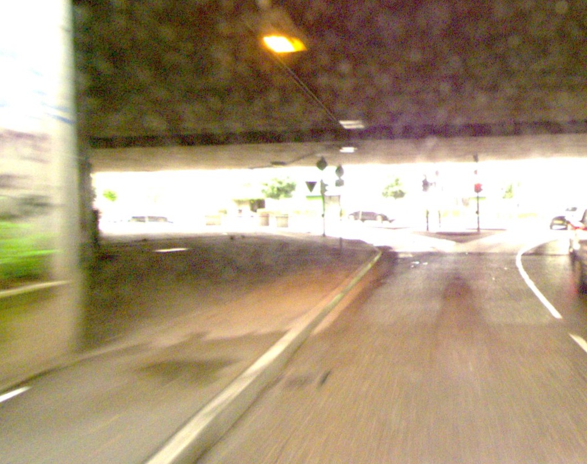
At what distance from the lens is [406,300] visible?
8.99 metres

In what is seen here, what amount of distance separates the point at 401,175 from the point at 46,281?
49183 millimetres

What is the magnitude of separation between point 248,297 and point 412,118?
8449mm

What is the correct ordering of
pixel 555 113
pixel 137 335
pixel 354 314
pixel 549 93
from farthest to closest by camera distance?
pixel 555 113
pixel 549 93
pixel 354 314
pixel 137 335

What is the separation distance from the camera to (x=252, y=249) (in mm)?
20198

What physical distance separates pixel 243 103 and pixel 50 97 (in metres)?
8.81

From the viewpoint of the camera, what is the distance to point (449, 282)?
11006 mm

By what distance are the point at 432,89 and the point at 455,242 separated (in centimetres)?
1263

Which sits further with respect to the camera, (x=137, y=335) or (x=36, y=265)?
(x=137, y=335)

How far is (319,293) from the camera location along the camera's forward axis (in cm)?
952

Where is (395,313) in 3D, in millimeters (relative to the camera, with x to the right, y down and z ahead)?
(1659, 1279, 7946)

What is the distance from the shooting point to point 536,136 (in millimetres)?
19865

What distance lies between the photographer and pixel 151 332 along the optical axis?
7.46m

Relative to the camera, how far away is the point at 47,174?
538 cm

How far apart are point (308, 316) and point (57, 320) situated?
3.18 m

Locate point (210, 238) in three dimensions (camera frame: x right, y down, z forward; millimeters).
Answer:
(-3609, 287, 27105)

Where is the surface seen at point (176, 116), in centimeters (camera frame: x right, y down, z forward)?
(-304, -331, 1577)

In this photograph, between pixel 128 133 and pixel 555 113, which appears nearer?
pixel 555 113

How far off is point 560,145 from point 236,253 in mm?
15255

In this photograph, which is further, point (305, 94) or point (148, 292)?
point (305, 94)

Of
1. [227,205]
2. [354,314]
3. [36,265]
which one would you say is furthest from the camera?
[227,205]

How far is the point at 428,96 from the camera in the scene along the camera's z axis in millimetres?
12329

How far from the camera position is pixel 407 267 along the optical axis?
1310 cm
